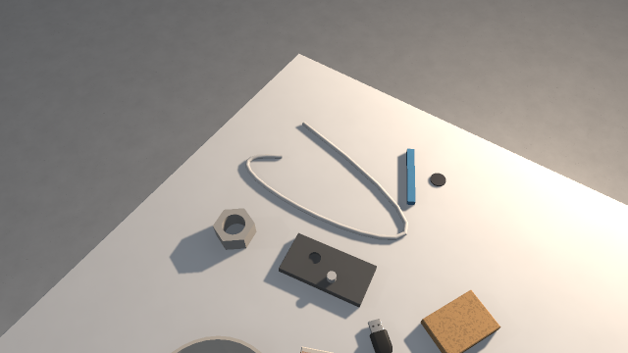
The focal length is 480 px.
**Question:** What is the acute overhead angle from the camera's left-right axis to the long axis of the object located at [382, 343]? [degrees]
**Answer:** 74

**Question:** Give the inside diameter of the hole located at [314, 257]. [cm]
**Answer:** 1.3

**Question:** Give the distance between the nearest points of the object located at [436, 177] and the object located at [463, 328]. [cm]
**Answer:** 13.1

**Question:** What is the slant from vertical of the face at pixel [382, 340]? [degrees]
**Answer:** 89

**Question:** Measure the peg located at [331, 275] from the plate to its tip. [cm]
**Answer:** 0.8

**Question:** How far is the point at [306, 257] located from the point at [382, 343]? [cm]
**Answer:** 11.5

